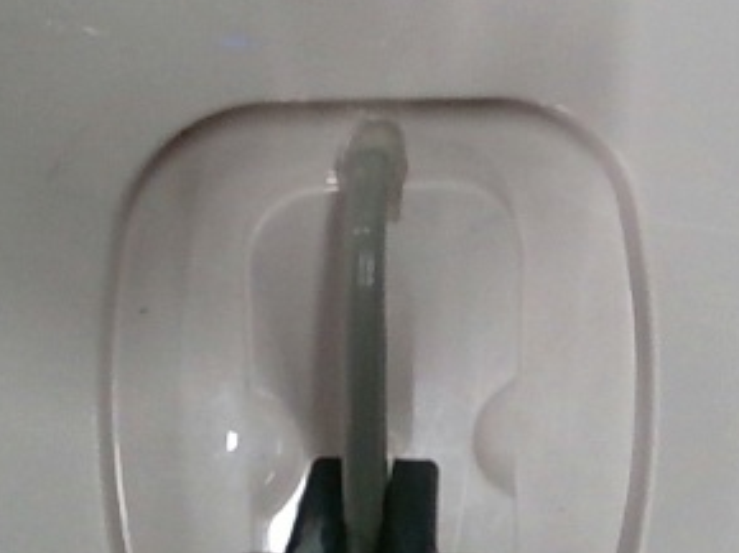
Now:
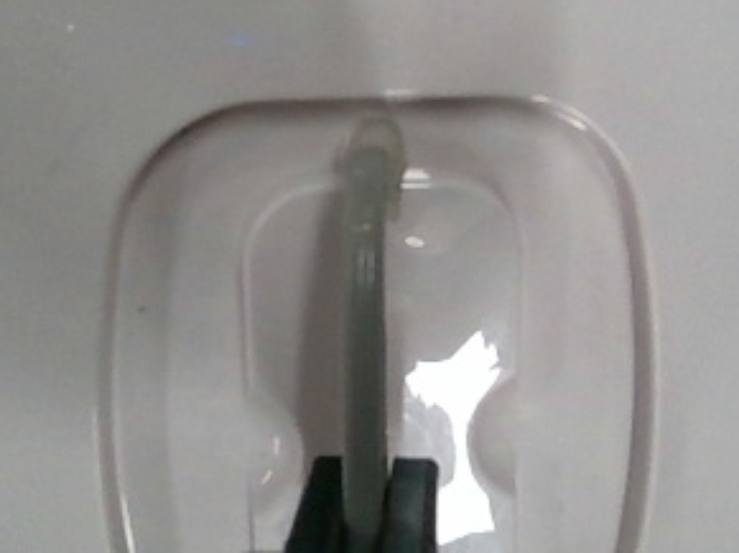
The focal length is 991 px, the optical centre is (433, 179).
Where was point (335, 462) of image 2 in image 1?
on the gripper
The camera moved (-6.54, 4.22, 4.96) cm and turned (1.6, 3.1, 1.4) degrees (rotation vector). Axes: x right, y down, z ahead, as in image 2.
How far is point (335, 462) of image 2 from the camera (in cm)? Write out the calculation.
Same point in image 1: it moves with the camera, so can't triangulate
Depth ≈ 16.3 cm
